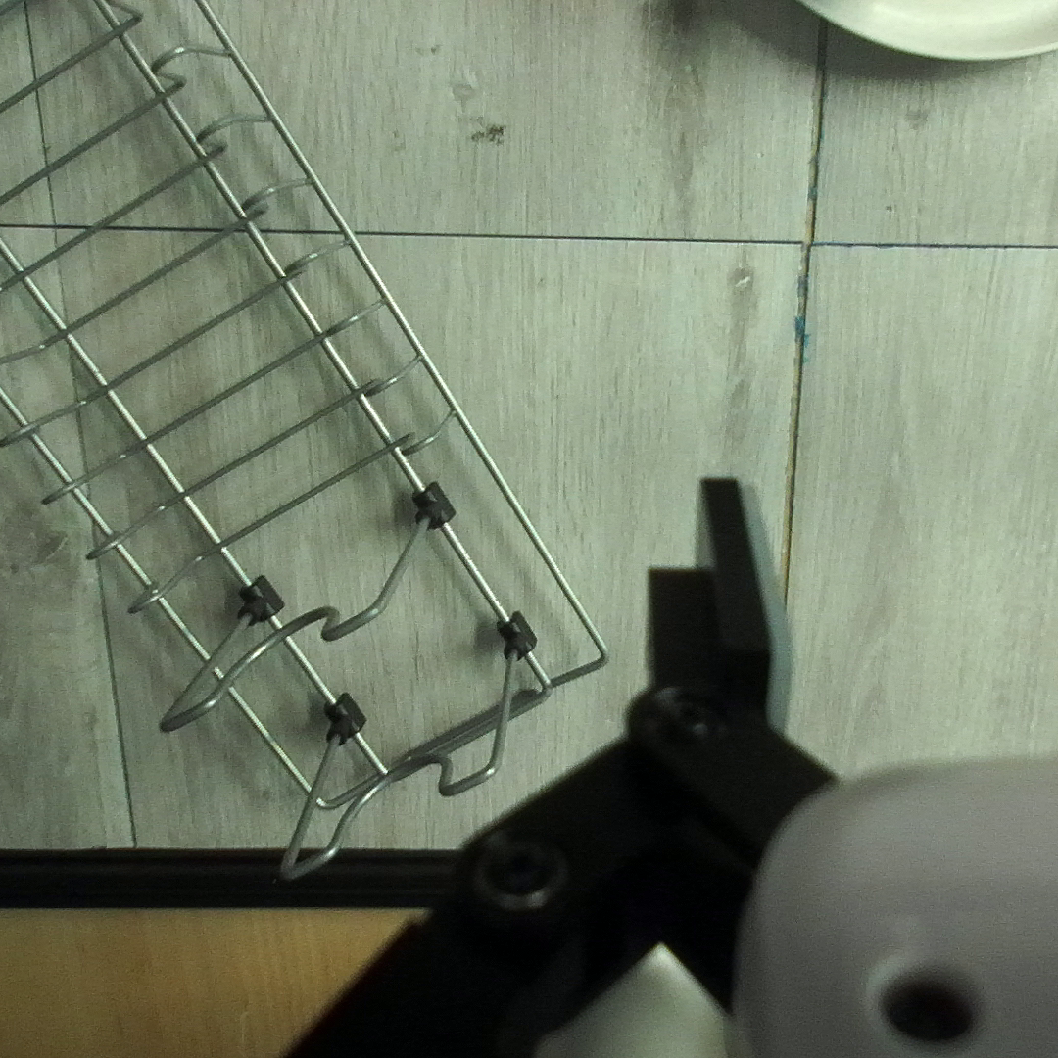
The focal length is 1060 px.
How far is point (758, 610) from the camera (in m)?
0.116
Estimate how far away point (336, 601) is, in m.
0.481
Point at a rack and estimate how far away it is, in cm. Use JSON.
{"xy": [264, 633], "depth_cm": 48.4}
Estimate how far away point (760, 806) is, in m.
0.096
